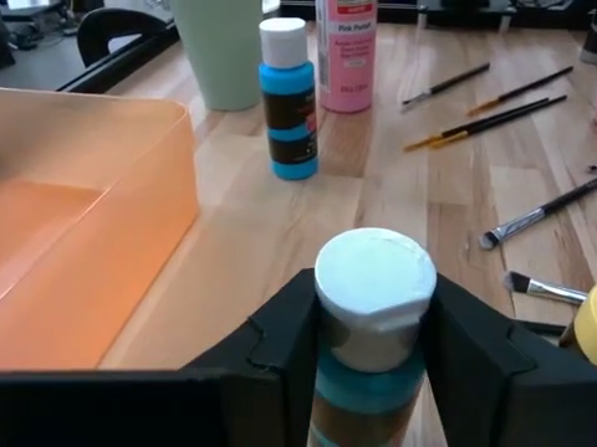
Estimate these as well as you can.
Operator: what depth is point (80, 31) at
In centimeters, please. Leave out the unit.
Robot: 48.0
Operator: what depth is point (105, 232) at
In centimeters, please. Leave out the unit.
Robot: 17.7
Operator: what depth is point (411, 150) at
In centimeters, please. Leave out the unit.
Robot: 30.4
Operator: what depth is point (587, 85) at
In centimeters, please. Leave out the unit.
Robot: 37.5
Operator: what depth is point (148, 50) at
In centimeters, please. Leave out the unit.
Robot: 49.0
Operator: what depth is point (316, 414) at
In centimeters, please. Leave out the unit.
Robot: 10.8
